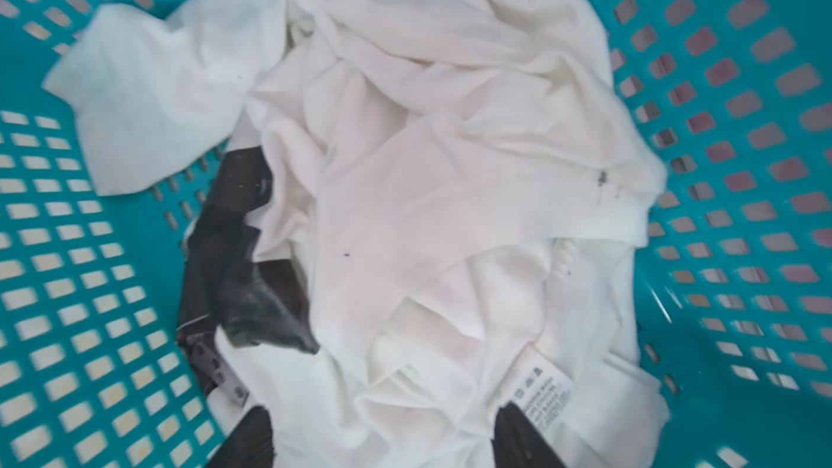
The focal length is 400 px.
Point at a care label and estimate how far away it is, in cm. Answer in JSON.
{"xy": [538, 384], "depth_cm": 13.9}
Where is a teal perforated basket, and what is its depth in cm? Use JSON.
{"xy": [15, 428], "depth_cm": 11.4}
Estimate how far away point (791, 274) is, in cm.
12.6
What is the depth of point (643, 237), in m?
0.154
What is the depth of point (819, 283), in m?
0.120
